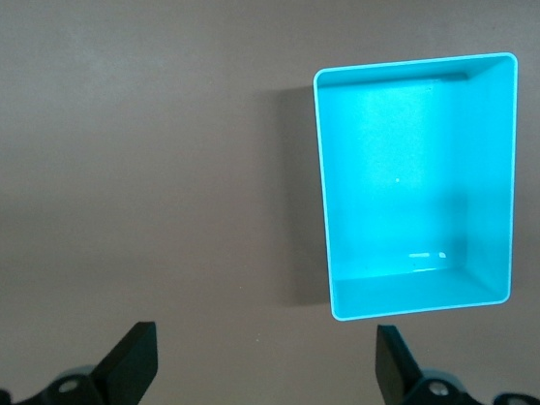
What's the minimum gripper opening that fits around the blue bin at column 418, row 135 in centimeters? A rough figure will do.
26 centimetres.
